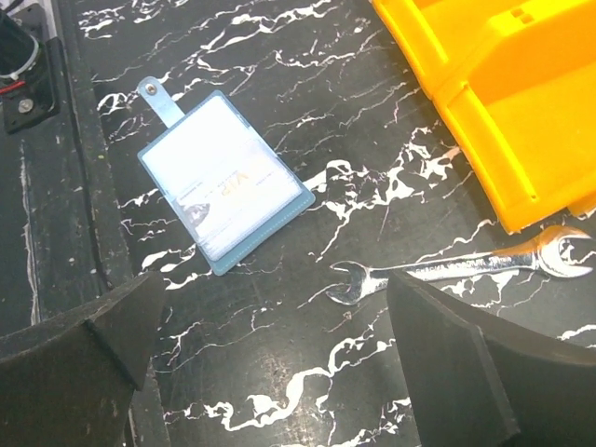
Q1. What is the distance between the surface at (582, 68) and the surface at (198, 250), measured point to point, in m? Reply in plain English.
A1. The straight-line distance between the surface at (582, 68) and the surface at (198, 250) is 0.344 metres.

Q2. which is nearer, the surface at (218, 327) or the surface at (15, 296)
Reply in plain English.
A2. When the surface at (218, 327) and the surface at (15, 296) are compared by distance to the camera, the closer is the surface at (218, 327).

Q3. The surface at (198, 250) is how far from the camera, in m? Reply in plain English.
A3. In camera coordinates, the surface at (198, 250) has a depth of 0.349 metres.

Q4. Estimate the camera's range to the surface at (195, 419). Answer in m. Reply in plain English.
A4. The depth of the surface at (195, 419) is 0.300 metres.

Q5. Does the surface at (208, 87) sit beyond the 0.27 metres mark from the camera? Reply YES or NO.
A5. YES

